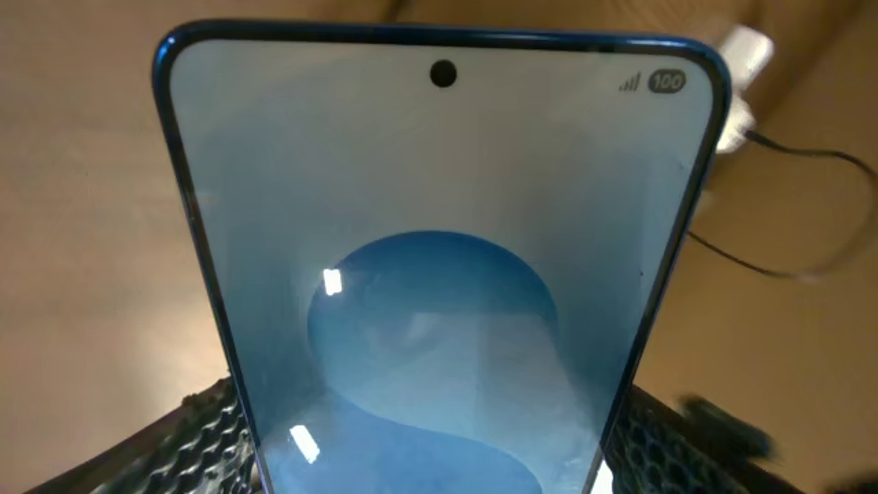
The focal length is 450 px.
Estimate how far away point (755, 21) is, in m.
0.406
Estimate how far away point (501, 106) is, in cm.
6.3
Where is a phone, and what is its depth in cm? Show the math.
Position in the image: (441, 176)
Edges: (198, 255), (670, 268)
Size in pixels = √((670 − 198)² + (268 − 255)²) = 472 px
Real size ≈ 7.8 cm
Depth = focal length × real size ÷ size in pixels = 450 × 7.8 ÷ 472 = 7.4 cm
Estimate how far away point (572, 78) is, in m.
0.060
